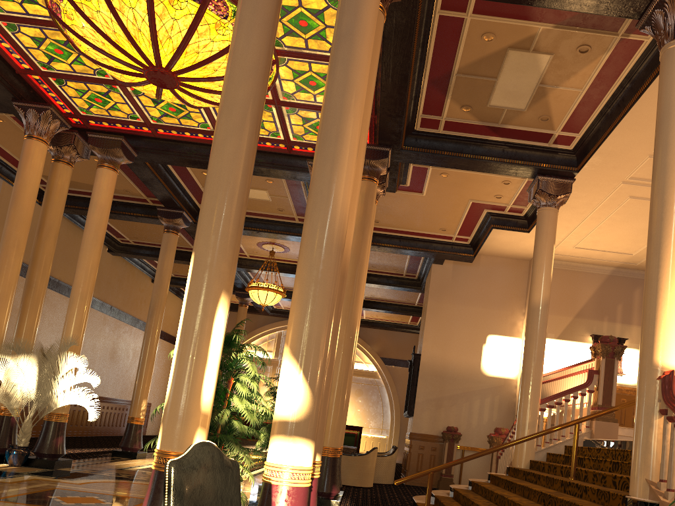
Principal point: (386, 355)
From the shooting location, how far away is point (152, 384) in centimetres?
2359

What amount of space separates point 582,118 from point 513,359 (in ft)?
25.0

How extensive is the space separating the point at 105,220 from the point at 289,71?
4475 mm

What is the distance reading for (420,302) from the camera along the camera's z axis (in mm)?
21381

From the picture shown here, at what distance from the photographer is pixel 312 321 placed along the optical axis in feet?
14.2

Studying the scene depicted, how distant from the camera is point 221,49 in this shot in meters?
7.32

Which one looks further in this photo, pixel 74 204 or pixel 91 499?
pixel 74 204

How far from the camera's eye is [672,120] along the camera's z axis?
5547 millimetres

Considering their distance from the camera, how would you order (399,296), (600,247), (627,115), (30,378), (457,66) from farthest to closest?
(399,296), (600,247), (30,378), (627,115), (457,66)

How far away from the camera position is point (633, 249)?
13.9 meters

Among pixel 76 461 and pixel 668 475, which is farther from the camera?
pixel 76 461

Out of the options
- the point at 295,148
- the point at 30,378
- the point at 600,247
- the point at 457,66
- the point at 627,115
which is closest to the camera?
the point at 457,66

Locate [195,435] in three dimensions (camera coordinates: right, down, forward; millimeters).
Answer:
(-1378, 599, 4246)

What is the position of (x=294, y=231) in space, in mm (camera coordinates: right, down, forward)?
(-2286, -3136, 14546)

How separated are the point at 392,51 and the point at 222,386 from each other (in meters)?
4.81

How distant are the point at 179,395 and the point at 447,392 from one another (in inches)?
446

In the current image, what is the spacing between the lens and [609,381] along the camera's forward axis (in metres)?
9.52

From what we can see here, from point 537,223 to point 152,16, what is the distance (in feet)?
21.4

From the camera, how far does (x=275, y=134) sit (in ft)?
33.1

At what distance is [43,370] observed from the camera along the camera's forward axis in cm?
942

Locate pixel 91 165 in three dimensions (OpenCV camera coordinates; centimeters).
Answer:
(-635, -412, 1241)

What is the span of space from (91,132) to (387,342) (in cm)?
1721
